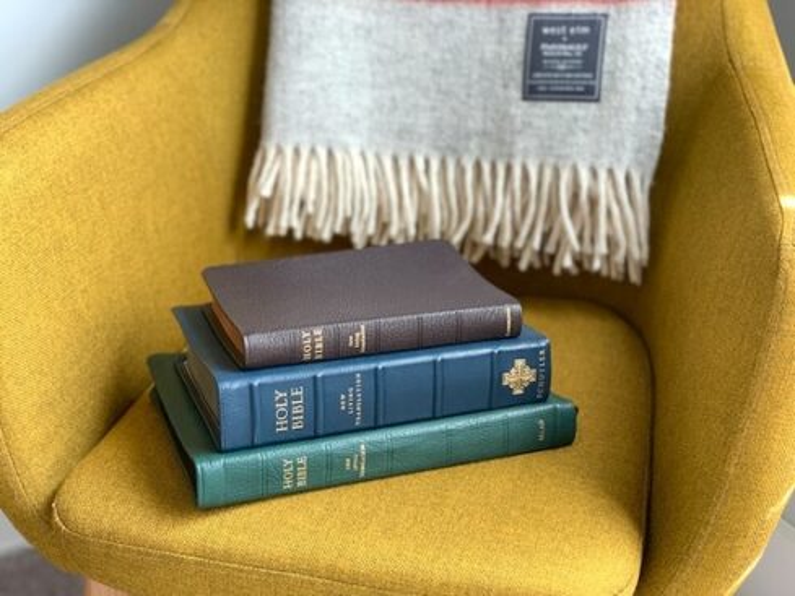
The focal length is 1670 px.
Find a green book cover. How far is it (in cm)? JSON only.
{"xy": [351, 445], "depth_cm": 100.7}
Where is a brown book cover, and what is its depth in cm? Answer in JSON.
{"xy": [356, 306], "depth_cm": 103.5}
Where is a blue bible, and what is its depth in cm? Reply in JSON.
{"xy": [356, 385], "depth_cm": 101.1}
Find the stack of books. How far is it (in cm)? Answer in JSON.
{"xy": [351, 372], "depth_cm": 100.8}
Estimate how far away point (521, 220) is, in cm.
124.8
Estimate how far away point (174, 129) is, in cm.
119.3
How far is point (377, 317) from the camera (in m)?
1.021
